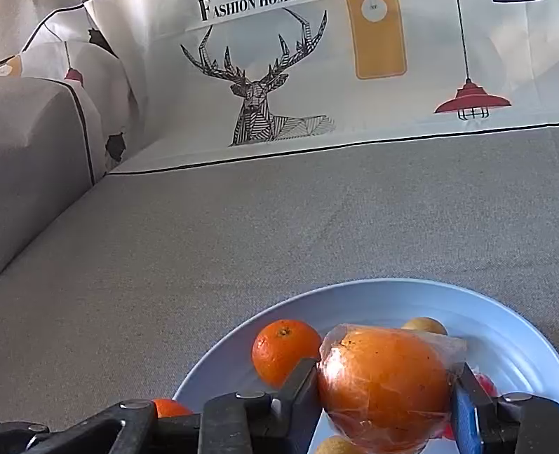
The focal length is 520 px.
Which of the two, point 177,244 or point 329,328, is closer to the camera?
point 329,328

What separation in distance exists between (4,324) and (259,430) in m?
0.40

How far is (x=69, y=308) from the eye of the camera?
0.42m

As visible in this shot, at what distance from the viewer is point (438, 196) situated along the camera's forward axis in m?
0.41

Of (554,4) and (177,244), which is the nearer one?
(177,244)

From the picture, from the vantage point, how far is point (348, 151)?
0.52 metres

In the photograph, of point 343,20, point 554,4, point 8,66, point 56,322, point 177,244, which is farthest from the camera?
point 8,66

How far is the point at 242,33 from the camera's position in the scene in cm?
64.0

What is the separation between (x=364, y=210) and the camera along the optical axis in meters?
0.42

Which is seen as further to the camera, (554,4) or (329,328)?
(554,4)

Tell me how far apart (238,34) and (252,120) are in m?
0.12

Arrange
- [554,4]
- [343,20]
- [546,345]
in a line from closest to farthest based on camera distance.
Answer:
[546,345], [554,4], [343,20]

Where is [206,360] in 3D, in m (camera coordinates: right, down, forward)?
(-0.042, 0.073, 0.284)

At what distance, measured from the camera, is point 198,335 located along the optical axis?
13.86 inches

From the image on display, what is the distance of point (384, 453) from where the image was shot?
125 millimetres

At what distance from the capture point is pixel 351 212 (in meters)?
0.42

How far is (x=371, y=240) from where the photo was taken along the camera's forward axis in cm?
38.5

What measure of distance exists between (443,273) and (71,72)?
19.34 inches

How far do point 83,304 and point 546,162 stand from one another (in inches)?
16.02

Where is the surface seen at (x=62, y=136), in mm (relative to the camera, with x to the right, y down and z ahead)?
(-243, -99, 541)

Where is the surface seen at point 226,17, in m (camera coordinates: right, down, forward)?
(-0.076, -0.267, 0.637)

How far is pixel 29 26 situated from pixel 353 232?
62.3 cm
